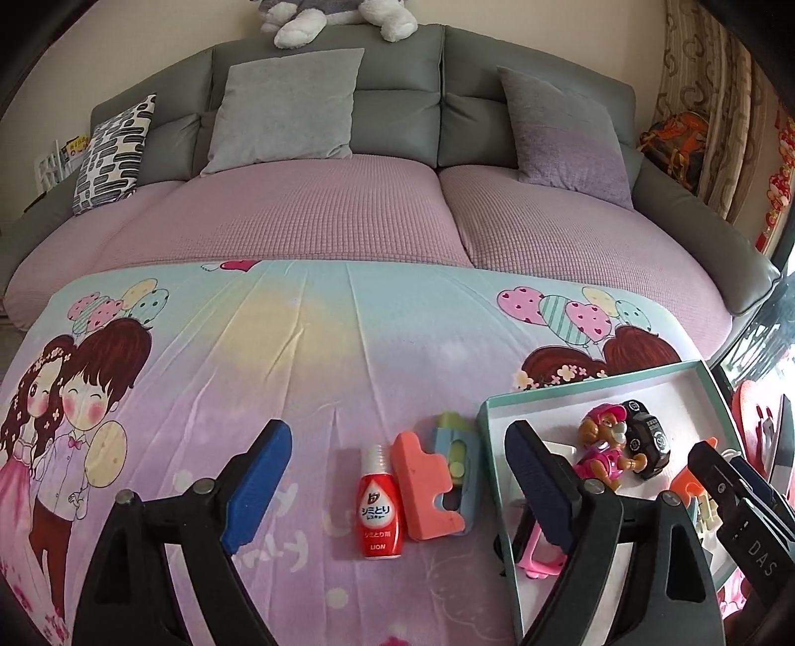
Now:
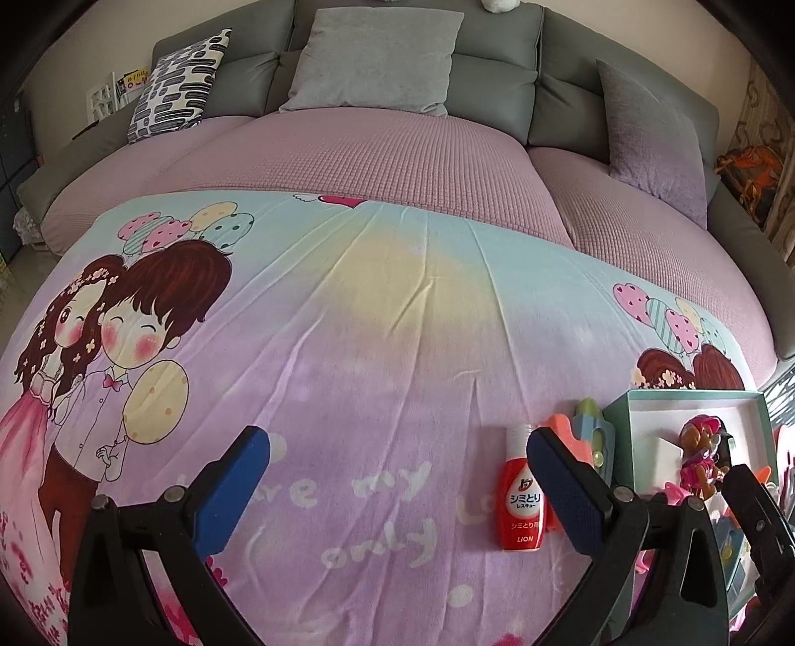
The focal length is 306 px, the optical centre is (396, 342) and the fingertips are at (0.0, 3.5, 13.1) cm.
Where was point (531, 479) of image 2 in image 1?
[379, 493]
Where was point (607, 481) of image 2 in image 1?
[470, 490]
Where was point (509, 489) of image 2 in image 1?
[360, 503]
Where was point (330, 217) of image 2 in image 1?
[226, 284]
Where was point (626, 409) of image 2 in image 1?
[486, 417]
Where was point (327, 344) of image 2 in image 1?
[218, 395]
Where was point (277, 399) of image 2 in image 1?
[185, 443]
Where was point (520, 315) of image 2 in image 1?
[382, 344]
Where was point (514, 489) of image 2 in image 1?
[364, 503]
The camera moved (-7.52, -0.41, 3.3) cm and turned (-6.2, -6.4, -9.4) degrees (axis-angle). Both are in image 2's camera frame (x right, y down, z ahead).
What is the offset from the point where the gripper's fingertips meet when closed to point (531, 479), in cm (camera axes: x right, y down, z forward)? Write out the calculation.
In image 1: (379, 493)
Lens distortion: too large to triangulate
Estimated depth ~ 13.7 cm
Right of the camera ~ 7.1 cm
Down from the camera ~ 7.2 cm
From the fingertips = (right, down, depth) - fingertips = (7.1, 7.2, 13.7) - (0.0, 3.5, 13.1) = (7.1, 3.7, 0.6) cm
Between the fingers? no
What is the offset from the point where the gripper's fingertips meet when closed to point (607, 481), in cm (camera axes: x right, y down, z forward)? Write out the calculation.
In image 1: (470, 490)
Lens distortion: too large to triangulate
Estimated depth ~ 13.6 cm
Right of the camera ~ 12.6 cm
Down from the camera ~ 8.3 cm
From the fingertips = (right, down, depth) - fingertips = (12.6, 8.3, 13.6) - (0.0, 3.5, 13.1) = (12.6, 4.8, 0.5) cm
Between the fingers? no
